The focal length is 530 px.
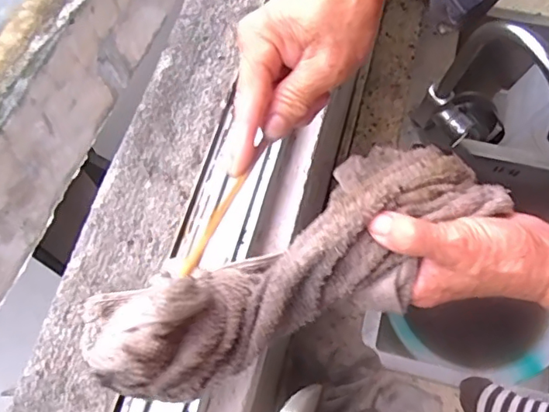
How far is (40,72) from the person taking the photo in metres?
2.222

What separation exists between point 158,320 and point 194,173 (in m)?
0.254

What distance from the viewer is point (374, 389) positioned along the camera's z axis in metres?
0.722

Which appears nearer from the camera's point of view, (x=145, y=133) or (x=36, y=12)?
(x=145, y=133)

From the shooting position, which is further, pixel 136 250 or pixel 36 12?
pixel 36 12

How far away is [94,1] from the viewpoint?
8.510 ft

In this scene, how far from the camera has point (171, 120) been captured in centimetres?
54.1

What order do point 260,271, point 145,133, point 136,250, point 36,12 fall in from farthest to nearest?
point 36,12, point 145,133, point 136,250, point 260,271

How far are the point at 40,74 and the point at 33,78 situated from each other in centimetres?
5.3

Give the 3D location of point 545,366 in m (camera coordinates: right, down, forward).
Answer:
(0.455, 0.270, 0.886)

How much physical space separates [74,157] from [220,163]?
241.1 centimetres

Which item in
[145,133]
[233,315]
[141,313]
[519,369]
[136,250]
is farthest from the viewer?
[519,369]

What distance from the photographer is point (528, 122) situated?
106.0cm

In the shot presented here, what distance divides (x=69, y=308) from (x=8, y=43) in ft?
7.446

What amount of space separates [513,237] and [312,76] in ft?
0.472

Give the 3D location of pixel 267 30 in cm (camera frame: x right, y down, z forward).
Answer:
(-0.4, -9.4, 29.0)

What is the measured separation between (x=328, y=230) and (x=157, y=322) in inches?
4.32

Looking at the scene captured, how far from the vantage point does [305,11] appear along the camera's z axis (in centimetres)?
28.8

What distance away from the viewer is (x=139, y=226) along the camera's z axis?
1.613 ft

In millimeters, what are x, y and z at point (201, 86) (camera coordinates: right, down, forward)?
(-76, -123, 555)

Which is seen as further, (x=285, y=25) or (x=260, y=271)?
(x=260, y=271)

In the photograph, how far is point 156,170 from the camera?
20.38 inches

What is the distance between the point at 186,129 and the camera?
53.3 cm
